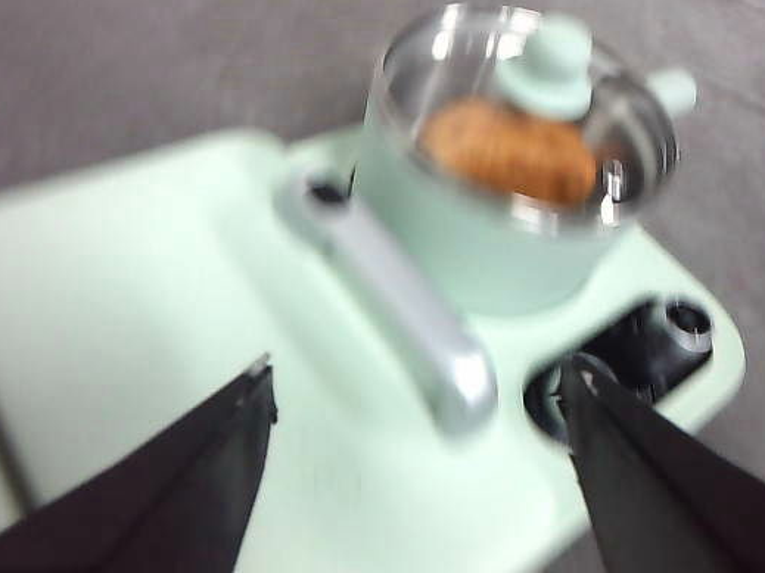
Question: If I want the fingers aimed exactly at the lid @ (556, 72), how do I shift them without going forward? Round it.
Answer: 6cm to the right / 3cm up

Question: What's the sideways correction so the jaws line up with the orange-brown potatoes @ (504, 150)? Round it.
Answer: 4cm to the right

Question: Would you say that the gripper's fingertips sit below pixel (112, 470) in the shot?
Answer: no

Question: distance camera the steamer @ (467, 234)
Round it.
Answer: roughly 30cm

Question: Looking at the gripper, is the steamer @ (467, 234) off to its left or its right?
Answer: right

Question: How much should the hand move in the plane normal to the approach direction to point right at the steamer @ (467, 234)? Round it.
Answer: 2cm to the right / 4cm down

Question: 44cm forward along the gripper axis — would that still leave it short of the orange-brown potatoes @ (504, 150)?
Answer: no

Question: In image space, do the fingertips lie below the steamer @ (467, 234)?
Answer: yes

